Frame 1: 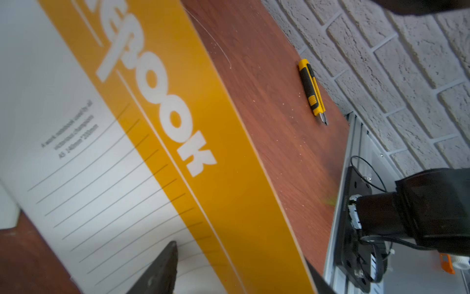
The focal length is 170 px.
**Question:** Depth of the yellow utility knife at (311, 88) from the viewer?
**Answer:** I'd estimate 34.5 cm.

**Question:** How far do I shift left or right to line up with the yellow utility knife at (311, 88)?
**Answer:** From here, 16.8 cm to the right.

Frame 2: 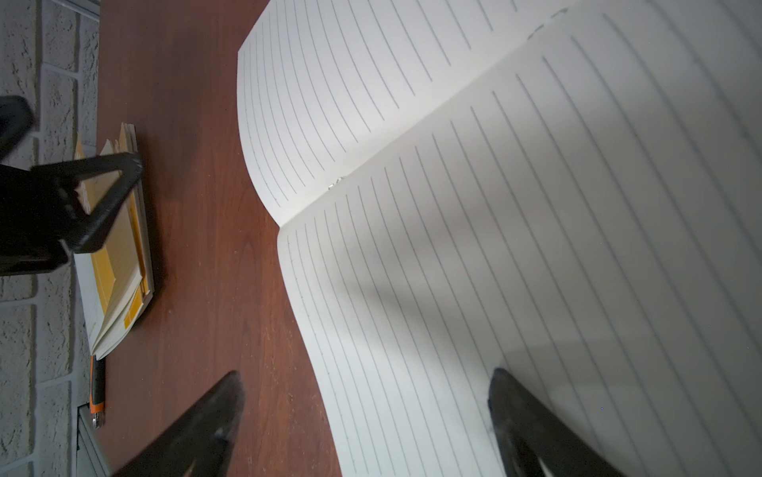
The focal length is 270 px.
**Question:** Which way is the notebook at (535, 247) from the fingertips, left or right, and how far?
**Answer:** Looks like 5.4 cm to the right.

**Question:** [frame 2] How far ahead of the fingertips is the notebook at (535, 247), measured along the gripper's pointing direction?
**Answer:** 1.5 cm in the pointing direction.

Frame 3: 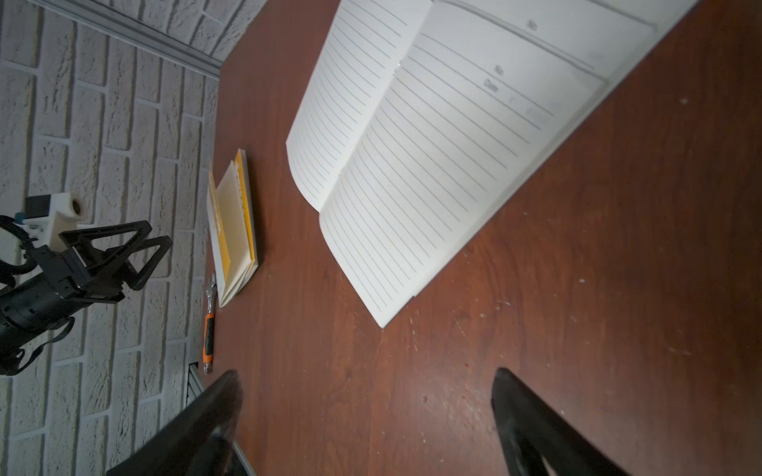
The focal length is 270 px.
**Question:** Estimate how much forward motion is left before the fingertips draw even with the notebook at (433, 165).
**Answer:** The notebook at (433, 165): 12.9 cm.

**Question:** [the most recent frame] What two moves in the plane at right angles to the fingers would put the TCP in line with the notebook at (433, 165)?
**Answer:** Slide 4.3 cm to the right and 4.4 cm up.

